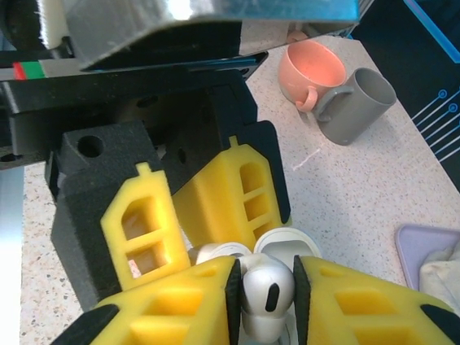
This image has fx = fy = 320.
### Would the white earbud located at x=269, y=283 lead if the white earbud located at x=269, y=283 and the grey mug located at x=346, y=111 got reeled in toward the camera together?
yes

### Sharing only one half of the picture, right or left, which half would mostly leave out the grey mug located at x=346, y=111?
left

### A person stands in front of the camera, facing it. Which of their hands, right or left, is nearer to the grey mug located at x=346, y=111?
left

